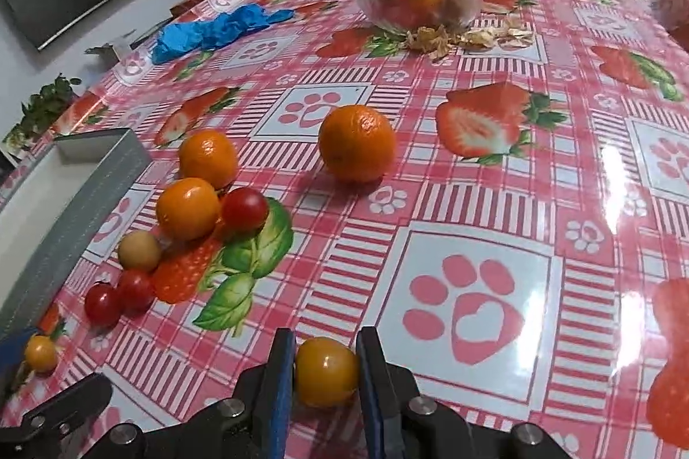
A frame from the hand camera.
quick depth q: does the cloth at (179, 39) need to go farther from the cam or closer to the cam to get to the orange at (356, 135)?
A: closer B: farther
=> A
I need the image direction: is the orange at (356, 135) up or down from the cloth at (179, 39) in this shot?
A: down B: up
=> A
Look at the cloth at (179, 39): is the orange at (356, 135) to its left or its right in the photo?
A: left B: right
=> B
